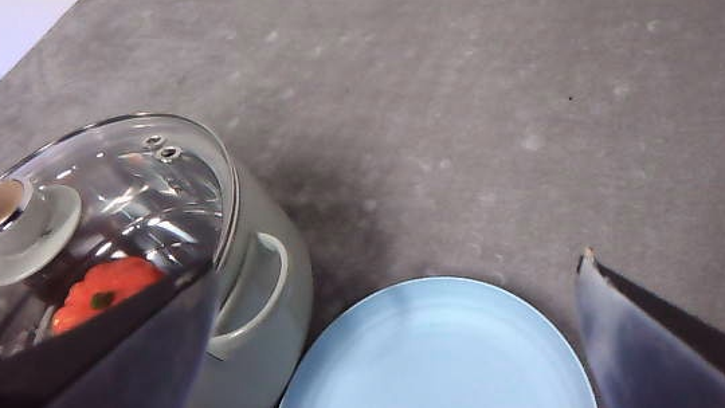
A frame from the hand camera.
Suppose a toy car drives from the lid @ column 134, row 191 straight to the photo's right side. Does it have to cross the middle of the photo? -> yes
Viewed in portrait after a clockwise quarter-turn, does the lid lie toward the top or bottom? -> top
